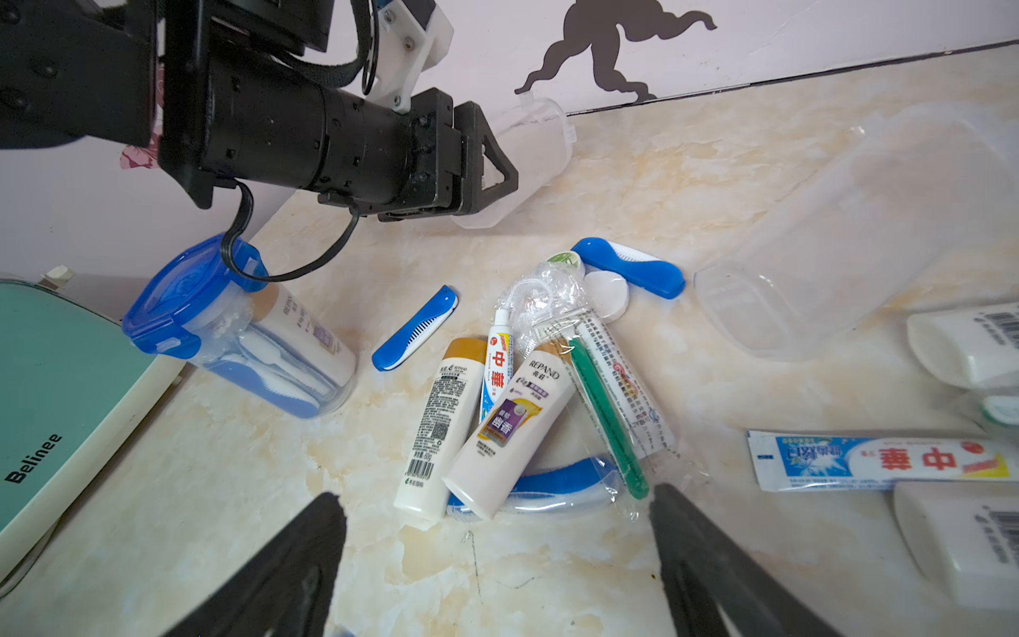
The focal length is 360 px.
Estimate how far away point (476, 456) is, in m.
0.21
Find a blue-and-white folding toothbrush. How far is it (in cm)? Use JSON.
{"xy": [419, 328], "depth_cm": 33.6}
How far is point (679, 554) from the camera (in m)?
0.09
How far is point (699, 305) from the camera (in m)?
0.26
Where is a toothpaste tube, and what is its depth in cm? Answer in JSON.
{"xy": [797, 463], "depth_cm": 18.3}
